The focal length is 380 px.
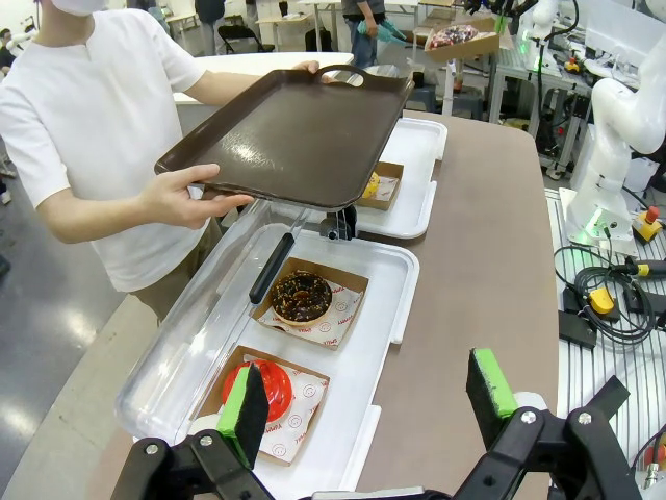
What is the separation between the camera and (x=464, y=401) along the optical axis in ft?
1.534

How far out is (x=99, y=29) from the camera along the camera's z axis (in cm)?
45.6

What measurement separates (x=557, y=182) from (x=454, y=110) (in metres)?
0.898

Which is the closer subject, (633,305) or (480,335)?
(480,335)

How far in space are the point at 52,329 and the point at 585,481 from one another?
2.254 m

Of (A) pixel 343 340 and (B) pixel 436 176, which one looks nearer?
(A) pixel 343 340

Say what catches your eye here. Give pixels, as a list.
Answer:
- red donut (269, 389)

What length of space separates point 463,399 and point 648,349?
55.9cm

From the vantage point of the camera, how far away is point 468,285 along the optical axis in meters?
0.602

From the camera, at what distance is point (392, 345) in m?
0.536

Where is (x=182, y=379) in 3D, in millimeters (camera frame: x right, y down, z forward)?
(-147, 122, 338)

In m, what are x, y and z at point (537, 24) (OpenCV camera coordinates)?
(1.327, -1.490, 1.852)

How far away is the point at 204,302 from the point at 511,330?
448 mm

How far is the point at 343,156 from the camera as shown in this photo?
520 mm

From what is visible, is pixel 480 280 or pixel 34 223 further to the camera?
pixel 34 223

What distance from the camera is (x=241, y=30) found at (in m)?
3.368

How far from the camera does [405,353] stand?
525 mm

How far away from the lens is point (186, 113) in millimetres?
1319
